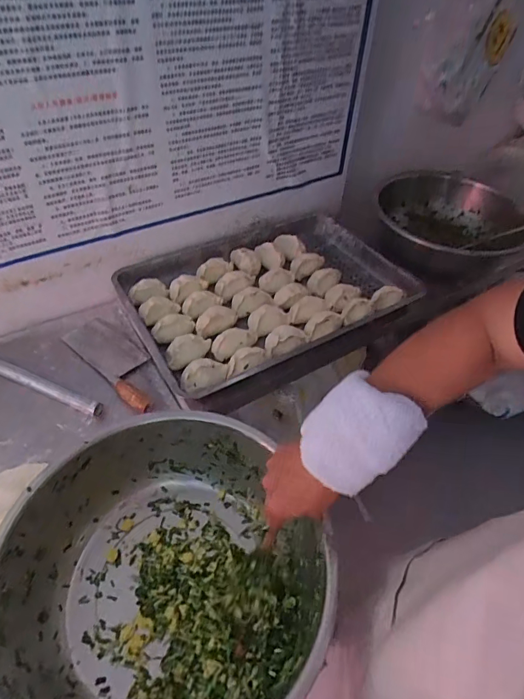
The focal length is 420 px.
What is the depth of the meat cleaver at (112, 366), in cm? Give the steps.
Edges: (68, 332), (147, 411)
True span ≈ 22.0 cm
Span in the image = √((147 − 68)² + (411 − 332)²) = 112 px
Depth = focal length × true span ÷ span in the image = 420 × 22.0 ÷ 112 = 82.5 cm
